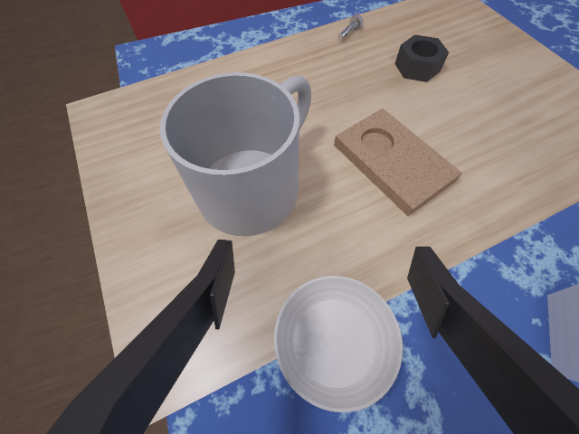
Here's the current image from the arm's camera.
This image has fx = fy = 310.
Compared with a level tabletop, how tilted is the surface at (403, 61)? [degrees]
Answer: 90
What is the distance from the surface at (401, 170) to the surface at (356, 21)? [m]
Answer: 0.198
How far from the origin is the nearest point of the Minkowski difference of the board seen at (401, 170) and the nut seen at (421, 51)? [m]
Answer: 0.060
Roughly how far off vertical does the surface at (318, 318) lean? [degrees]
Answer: 90
